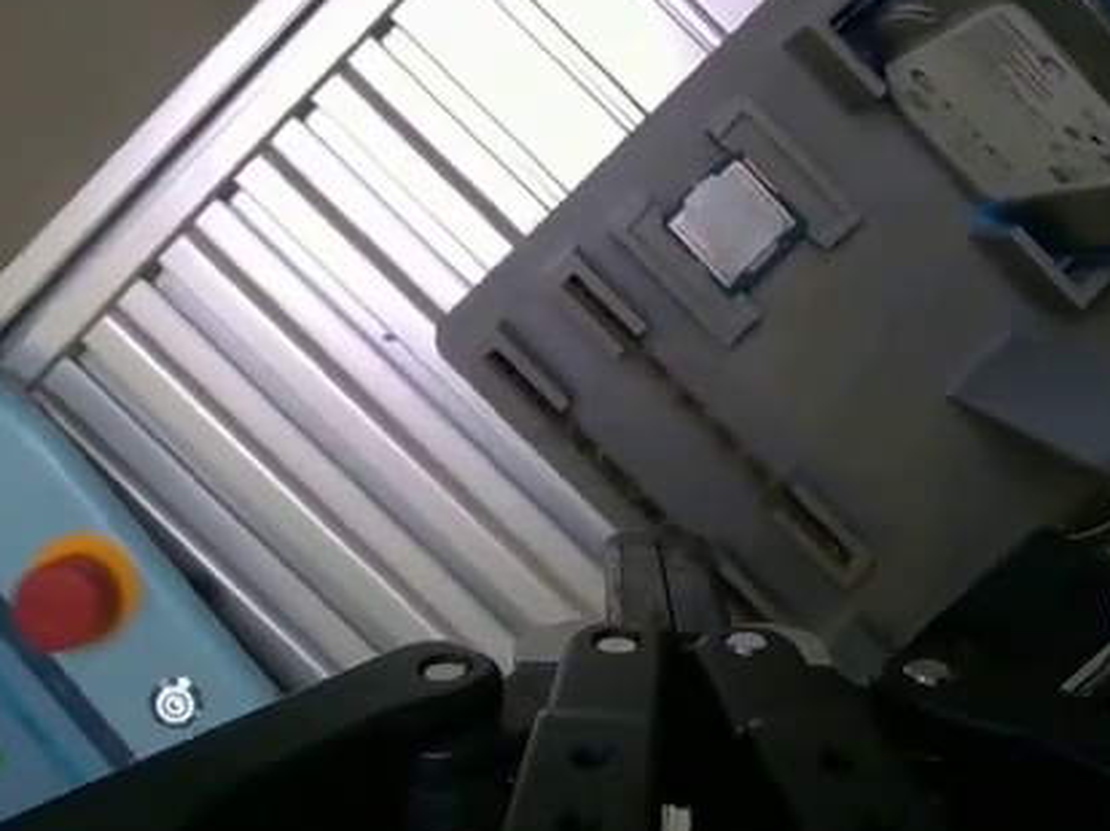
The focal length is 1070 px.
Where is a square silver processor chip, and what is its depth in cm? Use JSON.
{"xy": [732, 224], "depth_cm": 35.6}
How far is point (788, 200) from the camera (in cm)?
35.9
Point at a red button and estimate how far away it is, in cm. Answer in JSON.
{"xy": [71, 601], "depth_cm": 32.8}
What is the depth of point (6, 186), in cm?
111.1
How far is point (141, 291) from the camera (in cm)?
37.6
